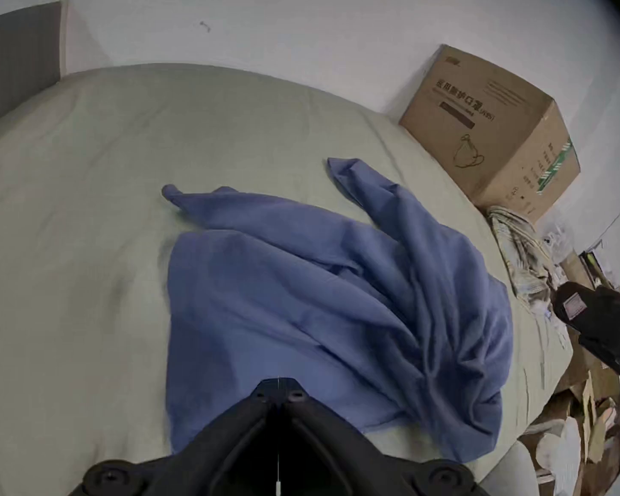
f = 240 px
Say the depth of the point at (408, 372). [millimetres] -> 171
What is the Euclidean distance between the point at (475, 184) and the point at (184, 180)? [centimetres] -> 85.8
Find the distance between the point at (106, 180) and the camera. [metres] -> 0.202
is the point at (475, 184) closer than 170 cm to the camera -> yep
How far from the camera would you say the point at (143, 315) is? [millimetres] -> 140
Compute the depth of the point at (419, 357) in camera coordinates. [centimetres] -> 18.6
